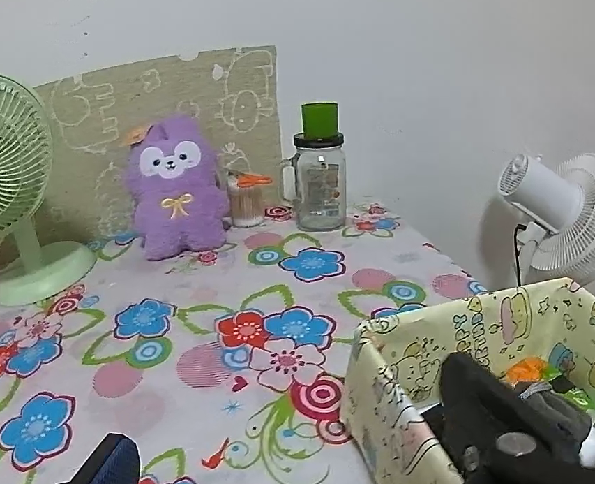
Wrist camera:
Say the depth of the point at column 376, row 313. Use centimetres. 44.1 cm.
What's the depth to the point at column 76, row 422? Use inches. 12.3 in.
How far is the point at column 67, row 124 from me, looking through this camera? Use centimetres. 61.3 cm.
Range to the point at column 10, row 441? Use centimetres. 28.9 cm.
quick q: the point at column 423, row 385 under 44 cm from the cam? Yes.
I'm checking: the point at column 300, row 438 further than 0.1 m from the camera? Yes.
